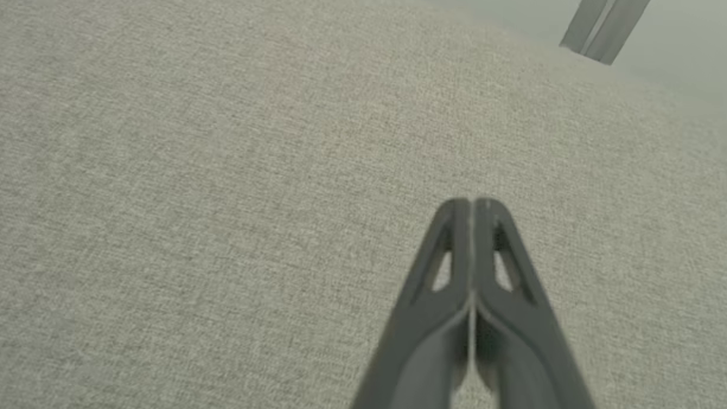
Prompt: From this vantage point, how far off is the surface at x=29, y=5? Report lengths in inches. Roughly is fine.
Response: 12

Prompt: Has the surface at x=700, y=397 got more than 20 inches of space between it and the camera?
Response: nope

Prompt: Q: distance between the surface at x=450, y=126 and the surface at x=335, y=27? Report lengths in inches. Roughly is fine.
Response: 4

Prompt: Give the depth of the surface at x=648, y=364 relative to the camera. Report lengths in inches. Roughly is fine.
Response: 9

Prompt: Depth difference? the surface at x=335, y=27 vs. the surface at x=588, y=259. Report lengths in inches. Roughly is fine.
Response: 4

Prompt: Tell me: the surface at x=706, y=293 or the surface at x=450, y=126, which is nearer the camera?
Response: surface at x=706, y=293

